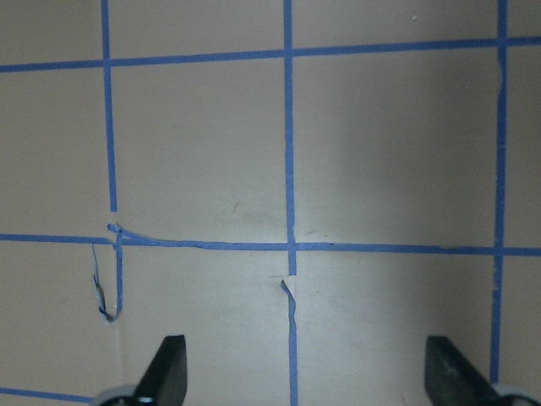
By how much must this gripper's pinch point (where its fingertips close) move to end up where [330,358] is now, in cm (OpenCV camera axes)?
(6.2, 13.9, 34.2)

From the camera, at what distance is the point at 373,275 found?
48.4 centimetres

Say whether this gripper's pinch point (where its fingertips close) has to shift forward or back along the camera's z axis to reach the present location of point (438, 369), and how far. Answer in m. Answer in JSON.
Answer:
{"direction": "back", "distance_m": 0.026}

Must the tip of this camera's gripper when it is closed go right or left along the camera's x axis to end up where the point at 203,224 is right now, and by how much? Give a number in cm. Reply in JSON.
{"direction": "left", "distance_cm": 10.4}

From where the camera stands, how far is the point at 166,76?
504 millimetres

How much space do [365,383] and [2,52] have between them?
658 millimetres

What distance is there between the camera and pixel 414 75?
45.6 cm

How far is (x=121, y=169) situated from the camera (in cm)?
52.6

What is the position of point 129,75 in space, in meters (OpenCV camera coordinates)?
(-0.187, -0.168, 0.512)

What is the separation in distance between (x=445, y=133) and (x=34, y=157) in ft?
1.774

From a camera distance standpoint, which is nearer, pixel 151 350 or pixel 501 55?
pixel 501 55

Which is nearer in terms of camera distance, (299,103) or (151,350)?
(299,103)

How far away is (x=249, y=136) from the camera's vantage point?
1.620 feet

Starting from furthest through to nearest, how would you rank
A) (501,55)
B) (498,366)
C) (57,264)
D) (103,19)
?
1. (57,264)
2. (103,19)
3. (498,366)
4. (501,55)

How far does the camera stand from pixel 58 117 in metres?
0.533

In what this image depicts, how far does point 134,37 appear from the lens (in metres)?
0.506

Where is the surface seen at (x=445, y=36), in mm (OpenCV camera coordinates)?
(198, -191, 447)

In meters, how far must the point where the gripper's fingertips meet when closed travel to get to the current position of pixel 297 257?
0.338

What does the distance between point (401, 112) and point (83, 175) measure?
422 millimetres

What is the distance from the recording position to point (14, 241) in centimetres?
56.2

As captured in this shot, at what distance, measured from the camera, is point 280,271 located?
503mm

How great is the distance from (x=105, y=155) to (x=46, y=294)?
222 mm

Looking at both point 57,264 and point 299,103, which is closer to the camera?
point 299,103

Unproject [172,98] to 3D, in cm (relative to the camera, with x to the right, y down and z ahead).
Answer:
(-13.0, -13.7, 50.6)

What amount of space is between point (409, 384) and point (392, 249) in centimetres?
17.1

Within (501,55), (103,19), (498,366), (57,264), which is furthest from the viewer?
(57,264)

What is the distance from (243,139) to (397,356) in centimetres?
33.3
